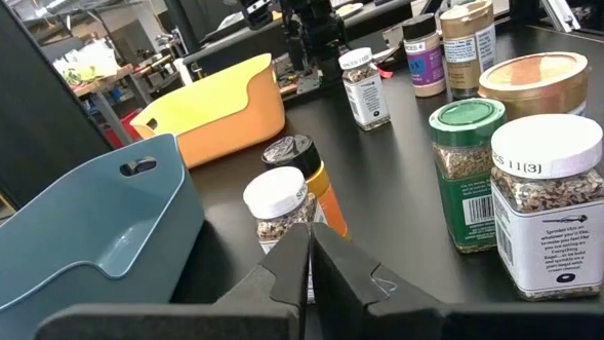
Q1. From the viewpoint of someone standing in front of the camera but facing toward the lens, on which side, left or right, does the white-lidded spice jar at (x=281, y=203) sit relative to the green-lidded jar at (x=466, y=121)?
A1. right

Q2. From the camera's perspective, if the gripper moves sideways to knock the green-lidded jar at (x=466, y=121) aside, is the gripper side farthest from the green-lidded jar at (x=466, y=121) its left or right?
A2. left

